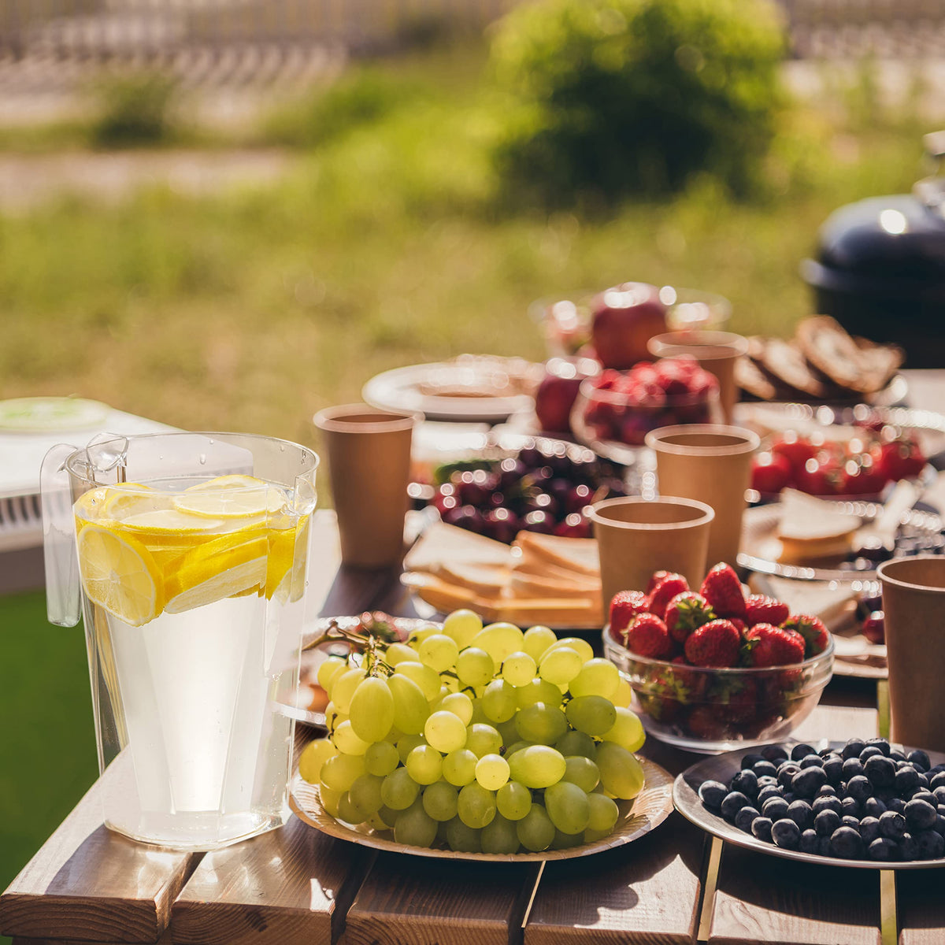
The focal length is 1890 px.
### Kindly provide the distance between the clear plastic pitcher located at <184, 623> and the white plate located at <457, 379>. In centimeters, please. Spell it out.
One hundred fifteen centimetres

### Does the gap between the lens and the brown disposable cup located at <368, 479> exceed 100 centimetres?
Yes

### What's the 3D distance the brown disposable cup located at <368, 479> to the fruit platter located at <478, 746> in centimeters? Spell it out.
Forty-nine centimetres

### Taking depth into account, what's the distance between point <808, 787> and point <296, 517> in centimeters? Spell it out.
Thirty-two centimetres

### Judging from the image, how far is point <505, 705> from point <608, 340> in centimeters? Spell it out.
One hundred four centimetres

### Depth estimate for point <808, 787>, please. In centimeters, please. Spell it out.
One hundred three centimetres

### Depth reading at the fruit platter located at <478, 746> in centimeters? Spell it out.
One hundred three centimetres

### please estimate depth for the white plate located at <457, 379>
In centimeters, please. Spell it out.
Two hundred fourteen centimetres

